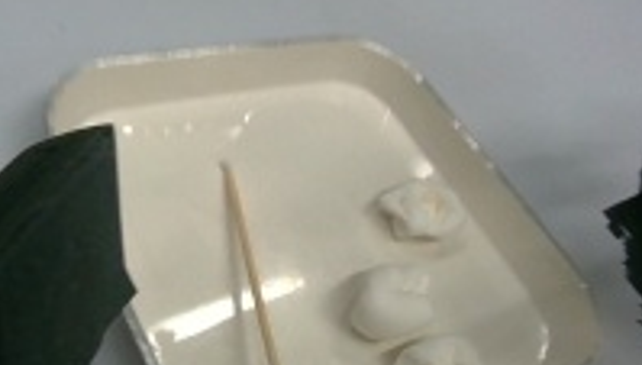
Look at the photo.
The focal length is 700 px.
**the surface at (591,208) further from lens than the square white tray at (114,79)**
yep

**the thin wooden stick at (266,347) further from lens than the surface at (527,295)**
nope

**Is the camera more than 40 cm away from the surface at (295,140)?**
nope

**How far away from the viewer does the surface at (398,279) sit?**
approximately 22.2 cm

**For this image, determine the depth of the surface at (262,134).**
approximately 25.4 cm

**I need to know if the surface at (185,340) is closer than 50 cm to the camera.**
yep

